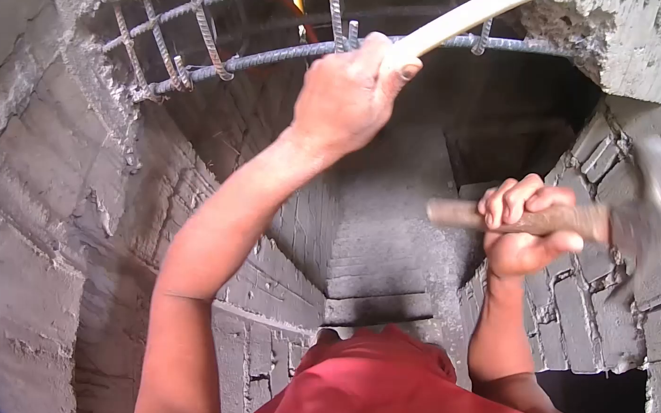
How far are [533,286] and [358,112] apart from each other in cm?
126.5

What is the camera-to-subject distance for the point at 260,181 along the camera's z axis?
10.77 inches

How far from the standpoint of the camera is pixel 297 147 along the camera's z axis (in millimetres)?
265

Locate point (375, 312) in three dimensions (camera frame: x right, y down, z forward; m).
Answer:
(0.261, 0.655, 1.683)

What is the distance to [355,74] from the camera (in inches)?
8.72

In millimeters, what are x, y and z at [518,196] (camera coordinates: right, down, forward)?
(171, -7, 225)

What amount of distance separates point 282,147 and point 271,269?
819 mm

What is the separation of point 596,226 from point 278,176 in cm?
27.9

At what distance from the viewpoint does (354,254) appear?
2455mm

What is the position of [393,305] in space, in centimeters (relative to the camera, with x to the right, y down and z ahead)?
(37.1, 61.7, 168.3)

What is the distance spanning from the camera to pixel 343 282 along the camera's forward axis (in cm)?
203.2

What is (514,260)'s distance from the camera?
0.736 feet

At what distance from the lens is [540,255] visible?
0.646 feet

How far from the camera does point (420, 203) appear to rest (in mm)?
2917

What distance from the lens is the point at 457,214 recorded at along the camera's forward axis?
1.085 ft
